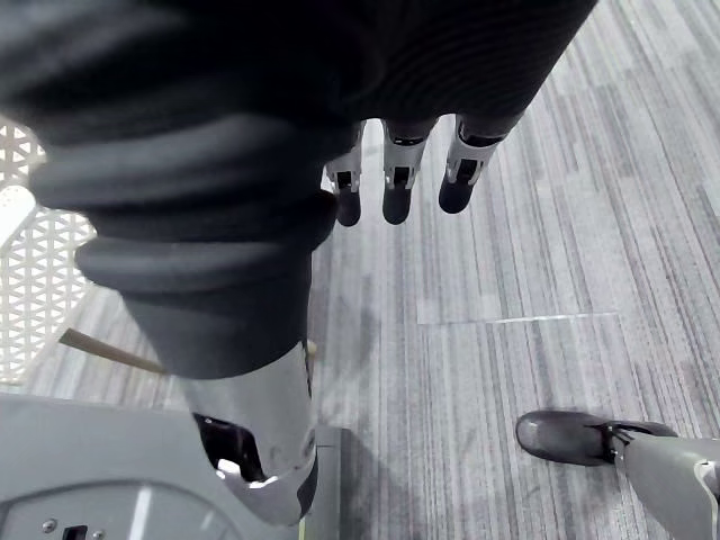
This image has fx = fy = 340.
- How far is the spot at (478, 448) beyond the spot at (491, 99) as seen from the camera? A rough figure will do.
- 45 centimeters
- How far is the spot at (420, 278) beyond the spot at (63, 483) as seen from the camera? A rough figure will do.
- 45 centimeters
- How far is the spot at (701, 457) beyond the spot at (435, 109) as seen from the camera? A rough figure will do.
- 19 centimeters
